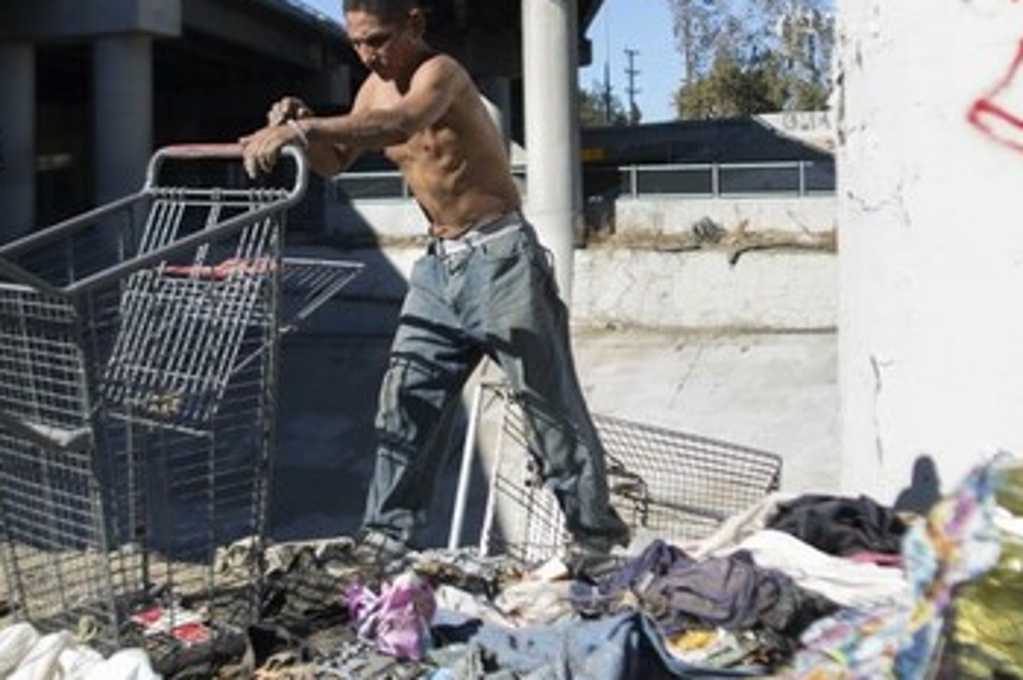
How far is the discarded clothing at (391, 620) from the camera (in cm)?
356.5
